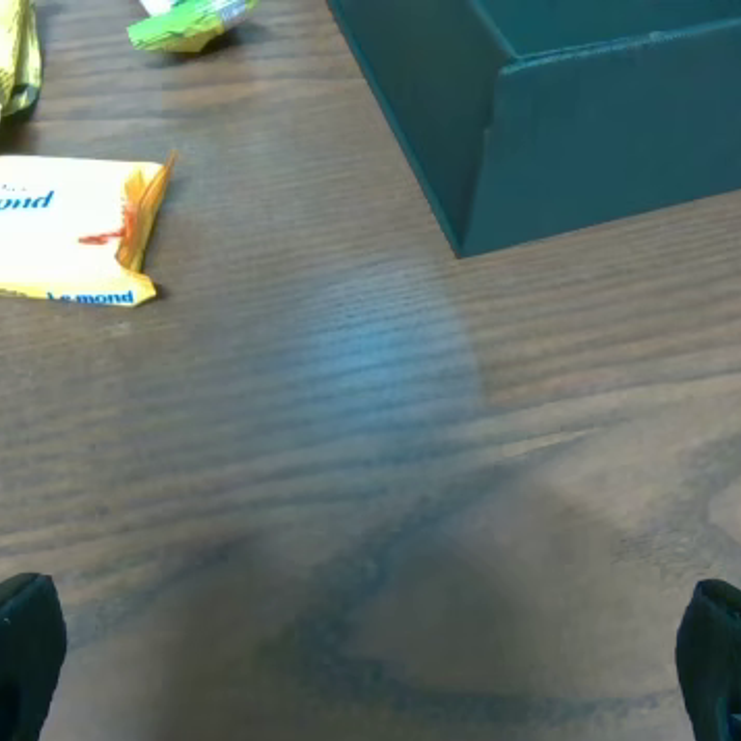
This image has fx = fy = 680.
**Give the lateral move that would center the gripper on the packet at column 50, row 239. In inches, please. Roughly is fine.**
left: 4 in

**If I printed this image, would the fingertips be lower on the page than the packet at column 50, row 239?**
yes

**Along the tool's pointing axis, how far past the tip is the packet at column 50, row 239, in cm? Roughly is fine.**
roughly 14 cm

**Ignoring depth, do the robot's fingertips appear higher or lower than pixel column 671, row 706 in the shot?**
higher

